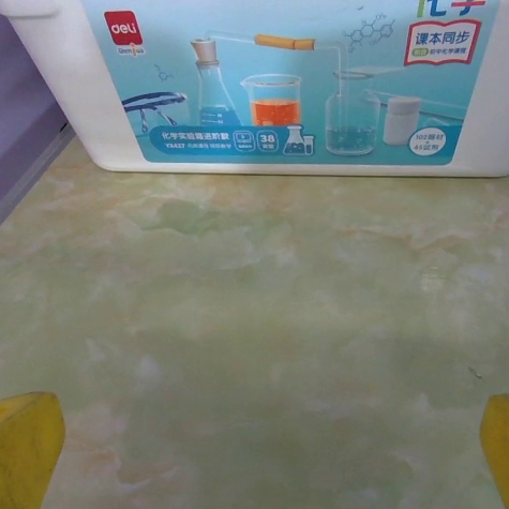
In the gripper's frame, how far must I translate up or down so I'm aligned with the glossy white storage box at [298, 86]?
Up by 44 mm.

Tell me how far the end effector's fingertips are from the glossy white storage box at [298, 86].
163 mm.

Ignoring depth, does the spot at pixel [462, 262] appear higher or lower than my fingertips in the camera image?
Higher.

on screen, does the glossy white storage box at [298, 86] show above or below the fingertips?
Above.

